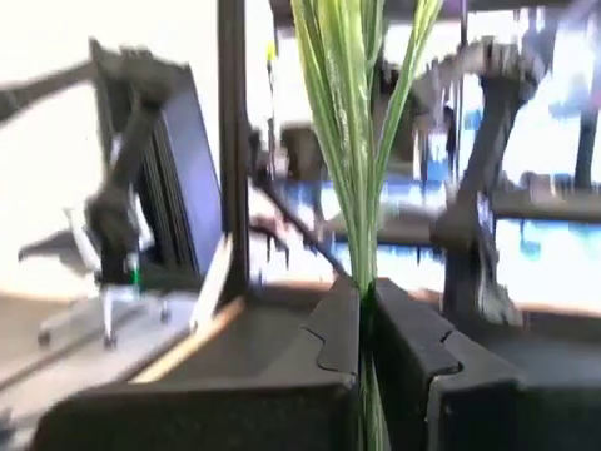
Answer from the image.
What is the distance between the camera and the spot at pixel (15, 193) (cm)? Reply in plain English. In this image, the depth of the spot at pixel (15, 193) is roughly 296 cm.
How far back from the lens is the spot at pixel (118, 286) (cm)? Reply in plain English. The spot at pixel (118, 286) has a depth from the camera of 76 cm.
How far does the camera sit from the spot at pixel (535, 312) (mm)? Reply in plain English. Seen from the camera, the spot at pixel (535, 312) lies at a depth of 583 mm.
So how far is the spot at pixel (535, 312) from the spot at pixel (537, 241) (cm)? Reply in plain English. Measured in 3D, the distance from the spot at pixel (535, 312) to the spot at pixel (537, 241) is 35 cm.
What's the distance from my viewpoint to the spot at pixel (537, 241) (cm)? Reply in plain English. Measured from the camera, the spot at pixel (537, 241) is 87 cm away.
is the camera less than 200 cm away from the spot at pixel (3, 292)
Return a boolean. false
